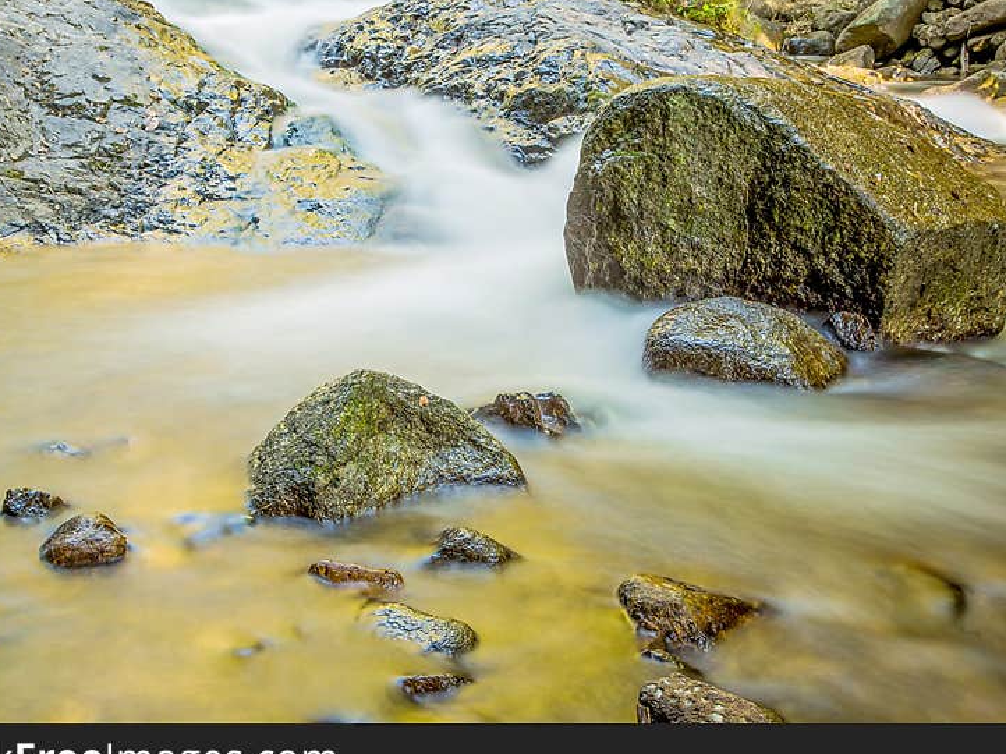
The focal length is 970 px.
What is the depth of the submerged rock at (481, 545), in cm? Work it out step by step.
Opposite edges: (434, 551), (520, 557)
Physical span ≈ 23.1 cm
Span in the image = √((520 − 434)² + (557 − 551)²) = 86 px
Distance from the camera = focal length × physical span ÷ span in the image = 970 × 23.1 ÷ 86 = 260.5 cm
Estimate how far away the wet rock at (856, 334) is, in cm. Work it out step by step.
Opposite edges: (838, 311), (867, 352)
Physical span ≈ 23.5 cm
Span in the image = √((867 − 838)² + (352 − 311)²) = 50 px
Distance from the camera = focal length × physical span ÷ span in the image = 970 × 23.5 ÷ 50 = 455.9 cm
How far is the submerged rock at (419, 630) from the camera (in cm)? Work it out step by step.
Opposite edges: (360, 614), (477, 646)
Physical span ≈ 27.8 cm
Span in the image = √((477 − 360)² + (646 − 614)²) = 121 px
Distance from the camera = focal length × physical span ÷ span in the image = 970 × 27.8 ÷ 121 = 222.9 cm
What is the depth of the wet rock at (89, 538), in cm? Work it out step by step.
Opposite edges: (39, 549), (129, 543)
Physical span ≈ 23.2 cm
Span in the image = √((129 − 39)² + (549 − 543)²) = 90 px
Distance from the camera = focal length × physical span ÷ span in the image = 970 × 23.2 ÷ 90 = 250.0 cm
